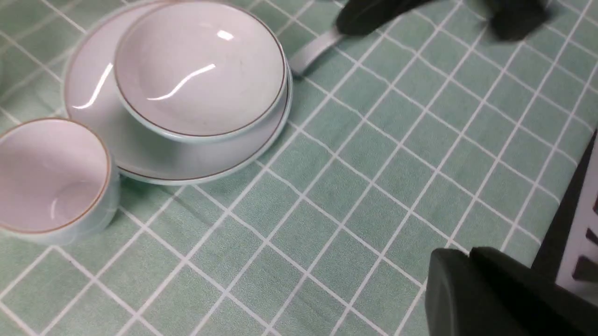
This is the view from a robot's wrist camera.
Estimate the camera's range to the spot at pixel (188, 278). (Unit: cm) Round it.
about 31cm
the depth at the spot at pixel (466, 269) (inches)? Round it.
about 4in
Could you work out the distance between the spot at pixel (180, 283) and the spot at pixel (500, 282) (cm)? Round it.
about 25cm
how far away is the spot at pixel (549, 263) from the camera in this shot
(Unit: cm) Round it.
about 35cm
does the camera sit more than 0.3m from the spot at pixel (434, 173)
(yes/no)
yes
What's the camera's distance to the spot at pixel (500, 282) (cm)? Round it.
about 10cm
